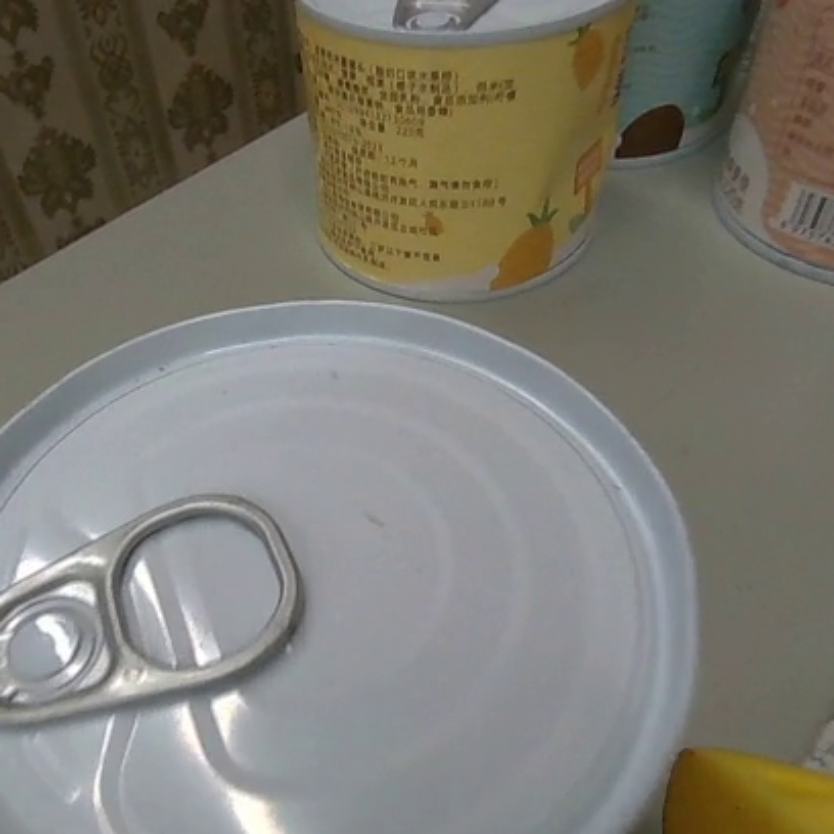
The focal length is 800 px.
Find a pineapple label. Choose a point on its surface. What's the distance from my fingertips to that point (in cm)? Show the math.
Where the fingertips would meet: pixel (335, 794), depth ≈ 9.3 cm
Pineapple label: pixel (452, 164), depth ≈ 16.8 cm
Forward = object depth − fingertip depth = 16.8 − 9.3 = 7.5 cm
Right of the fingertips ≈ 2.6 cm
Down from the fingertips ≈ -10.4 cm
Straight-line distance = √(forward² + right² + down²) = √(7.5² + 2.6² + (-10.4)²) = 13.1 cm
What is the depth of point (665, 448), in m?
0.16
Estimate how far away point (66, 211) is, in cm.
66.1
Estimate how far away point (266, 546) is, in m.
0.09
